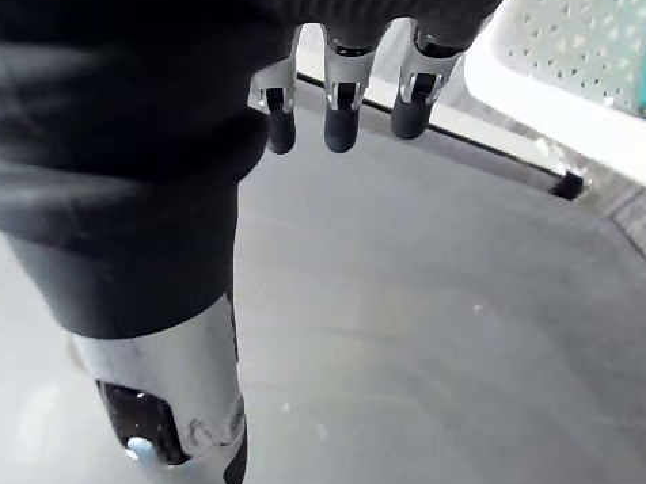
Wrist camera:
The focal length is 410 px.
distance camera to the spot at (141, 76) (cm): 4
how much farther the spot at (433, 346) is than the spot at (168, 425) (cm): 31
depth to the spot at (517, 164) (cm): 85
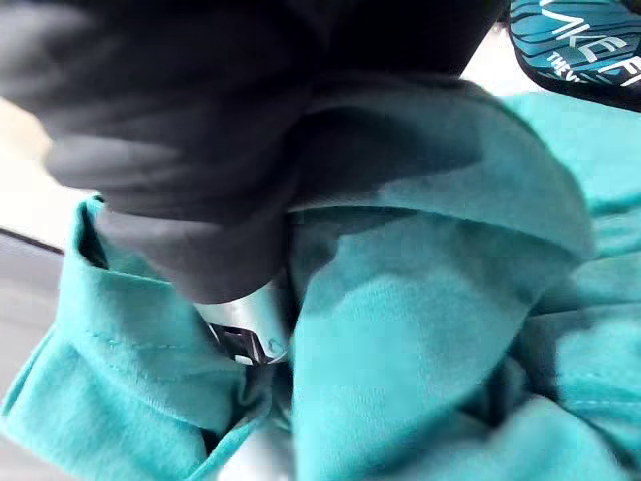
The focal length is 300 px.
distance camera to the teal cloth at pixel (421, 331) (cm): 6
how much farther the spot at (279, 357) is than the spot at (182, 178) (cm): 3
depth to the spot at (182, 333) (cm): 8
